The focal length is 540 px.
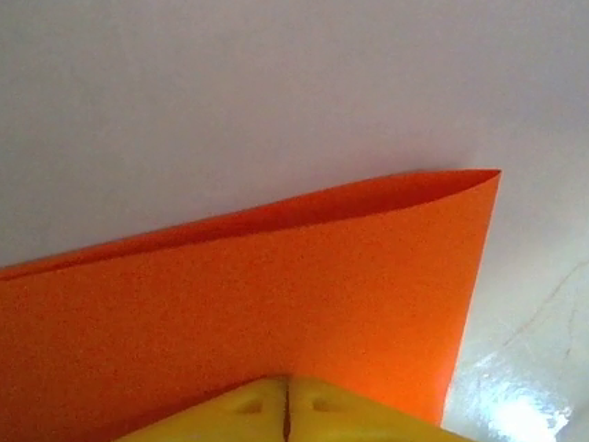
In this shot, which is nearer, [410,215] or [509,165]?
[410,215]

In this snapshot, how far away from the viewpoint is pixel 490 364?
149mm

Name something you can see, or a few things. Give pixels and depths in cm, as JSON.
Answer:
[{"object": "sheet", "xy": [209, 300], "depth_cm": 8.0}]

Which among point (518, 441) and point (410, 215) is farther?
point (518, 441)

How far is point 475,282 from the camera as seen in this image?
0.13 metres

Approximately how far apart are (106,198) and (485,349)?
0.11 metres

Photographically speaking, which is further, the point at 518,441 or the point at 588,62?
the point at 518,441

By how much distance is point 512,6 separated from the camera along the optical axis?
0.334 ft

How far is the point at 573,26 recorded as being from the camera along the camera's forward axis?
4.58 inches

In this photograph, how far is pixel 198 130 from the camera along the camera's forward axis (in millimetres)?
72

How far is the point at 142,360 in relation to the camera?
7.8 centimetres

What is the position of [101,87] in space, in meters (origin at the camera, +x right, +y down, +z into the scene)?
(-0.023, -0.016, 0.062)

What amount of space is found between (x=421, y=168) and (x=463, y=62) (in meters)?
0.02

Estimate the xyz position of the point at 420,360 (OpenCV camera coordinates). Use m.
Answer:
(0.028, 0.030, 0.121)

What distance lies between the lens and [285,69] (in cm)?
7.7

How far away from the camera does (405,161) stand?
0.10 meters
